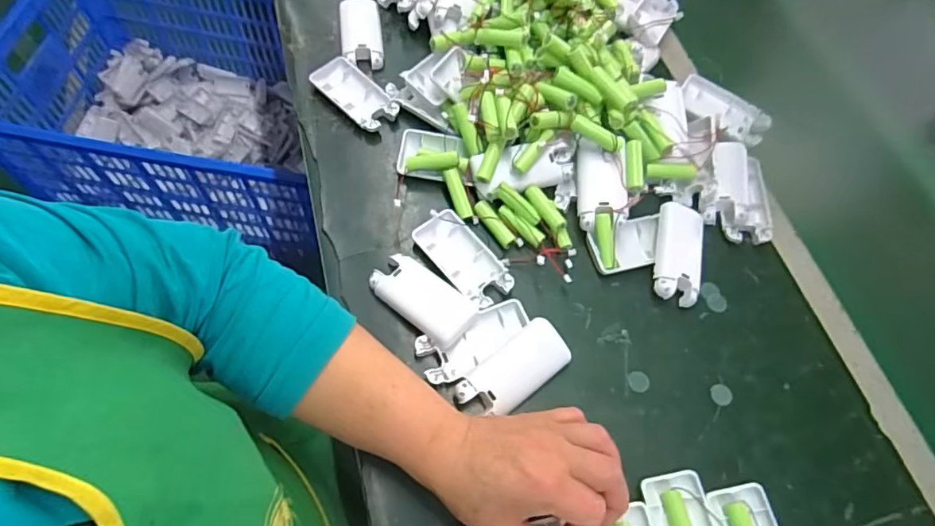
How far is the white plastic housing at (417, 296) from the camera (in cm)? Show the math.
Edge pixels: (374, 270), (458, 341)
True span ≈ 9.1 cm
Apparent span = √((458 - 374)² + (341 - 270)²) = 110 px
Focal length ≈ 530 px
Distance from the camera = focal length × true span / apparent span = 530 × 9.1 / 110 = 43.8 cm
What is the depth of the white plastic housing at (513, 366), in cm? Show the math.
Edge pixels: (464, 401), (553, 325)
True span ≈ 9.3 cm
Apparent span = √((553 - 464)² + (401 - 325)²) = 117 px
Distance from the camera = focal length × true span / apparent span = 530 × 9.3 / 117 = 42.1 cm
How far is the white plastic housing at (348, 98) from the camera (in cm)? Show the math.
Edge pixels: (327, 62), (393, 121)
True span ≈ 8.9 cm
Apparent span = √((393 - 327)² + (121 - 62)²) = 89 px
Distance from the camera = focal length × true span / apparent span = 530 × 8.9 / 89 = 53.0 cm
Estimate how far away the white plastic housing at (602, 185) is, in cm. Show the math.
Edge pixels: (585, 139), (589, 232)
True span ≈ 8.4 cm
Apparent span = √((589 - 585)² + (232 - 139)²) = 93 px
Distance from the camera = focal length × true span / apparent span = 530 × 8.4 / 93 = 47.9 cm
